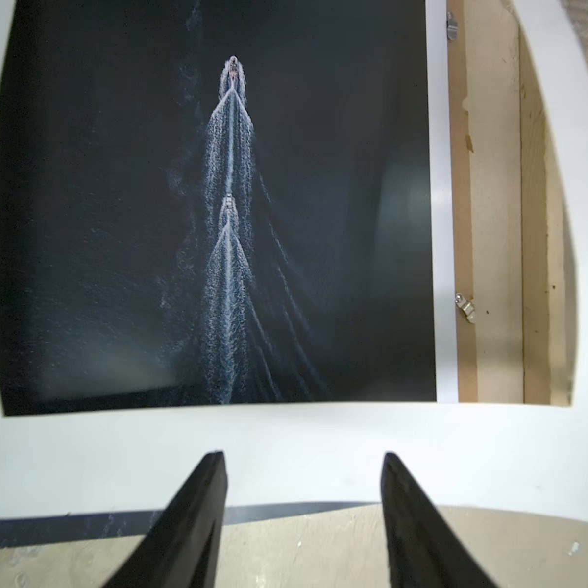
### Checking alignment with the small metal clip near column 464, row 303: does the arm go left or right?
right

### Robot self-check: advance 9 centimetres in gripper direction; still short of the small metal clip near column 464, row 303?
yes

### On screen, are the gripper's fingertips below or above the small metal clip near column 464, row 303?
below

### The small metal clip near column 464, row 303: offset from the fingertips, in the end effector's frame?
11.7 centimetres to the right, then 2.6 centimetres down, then 13.7 centimetres forward

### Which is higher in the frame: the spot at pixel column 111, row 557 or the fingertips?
the fingertips

